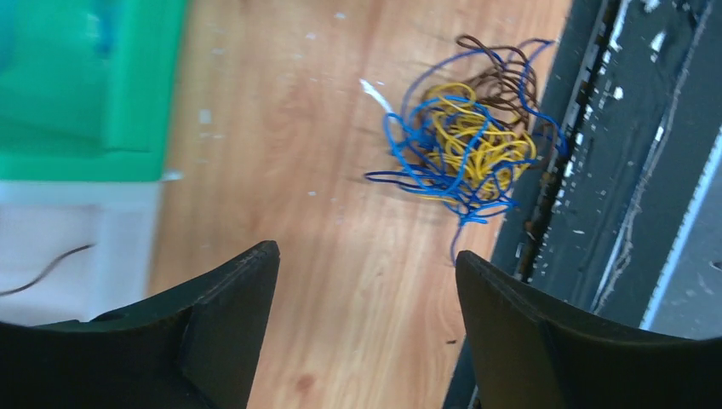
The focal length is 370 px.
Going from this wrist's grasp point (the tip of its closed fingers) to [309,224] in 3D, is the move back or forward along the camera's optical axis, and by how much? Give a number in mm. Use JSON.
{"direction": "forward", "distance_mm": 95}

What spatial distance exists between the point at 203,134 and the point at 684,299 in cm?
40.6

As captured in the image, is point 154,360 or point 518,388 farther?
point 518,388

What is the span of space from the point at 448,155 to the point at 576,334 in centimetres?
14.6

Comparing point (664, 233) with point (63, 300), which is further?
point (664, 233)

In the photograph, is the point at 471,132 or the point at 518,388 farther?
the point at 471,132

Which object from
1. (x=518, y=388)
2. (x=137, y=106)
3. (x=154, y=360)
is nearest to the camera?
(x=154, y=360)

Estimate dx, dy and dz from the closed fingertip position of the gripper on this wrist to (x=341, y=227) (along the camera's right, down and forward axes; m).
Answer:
(-0.017, -0.006, 0.100)

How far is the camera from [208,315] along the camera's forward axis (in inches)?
3.45

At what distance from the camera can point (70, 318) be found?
227 millimetres

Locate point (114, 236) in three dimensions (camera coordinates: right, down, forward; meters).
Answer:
(-0.128, 0.014, 0.185)

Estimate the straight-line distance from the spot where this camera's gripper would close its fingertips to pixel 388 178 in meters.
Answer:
0.11

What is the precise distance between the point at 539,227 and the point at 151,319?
10.93 inches

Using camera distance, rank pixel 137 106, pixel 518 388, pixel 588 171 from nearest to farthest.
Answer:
1. pixel 518 388
2. pixel 137 106
3. pixel 588 171

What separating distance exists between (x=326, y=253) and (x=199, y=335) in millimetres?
168

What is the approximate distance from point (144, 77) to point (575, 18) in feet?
0.88

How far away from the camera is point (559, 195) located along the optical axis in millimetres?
276

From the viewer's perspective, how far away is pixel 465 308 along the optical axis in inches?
5.21

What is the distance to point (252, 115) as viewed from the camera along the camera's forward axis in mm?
223

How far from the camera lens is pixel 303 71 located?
22.2cm

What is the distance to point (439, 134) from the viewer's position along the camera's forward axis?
0.664 ft

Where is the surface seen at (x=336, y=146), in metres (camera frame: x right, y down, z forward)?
(-0.020, -0.039, 0.236)

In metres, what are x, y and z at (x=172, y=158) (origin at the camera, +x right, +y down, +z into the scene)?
(-0.118, -0.030, 0.220)

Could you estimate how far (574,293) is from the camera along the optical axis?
0.30 metres

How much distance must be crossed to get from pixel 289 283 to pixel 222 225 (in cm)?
5.9

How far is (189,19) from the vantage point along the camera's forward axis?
0.20m

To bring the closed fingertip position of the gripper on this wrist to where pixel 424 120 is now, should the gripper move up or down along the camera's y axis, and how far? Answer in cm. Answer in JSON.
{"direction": "up", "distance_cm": 7.1}
